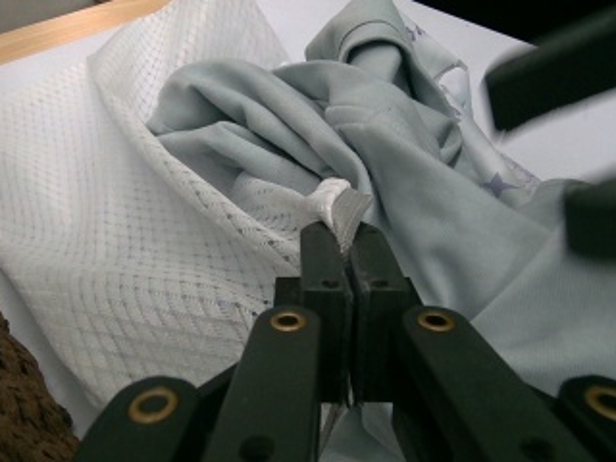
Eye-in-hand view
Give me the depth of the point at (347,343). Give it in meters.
0.080 metres
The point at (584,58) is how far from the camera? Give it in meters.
0.137 metres
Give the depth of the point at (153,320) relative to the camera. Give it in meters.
0.150 metres
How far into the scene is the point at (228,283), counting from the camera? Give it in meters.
0.153 metres
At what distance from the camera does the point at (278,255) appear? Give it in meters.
0.136 metres
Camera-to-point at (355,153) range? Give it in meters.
0.148 metres
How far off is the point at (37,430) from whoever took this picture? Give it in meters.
0.128 metres
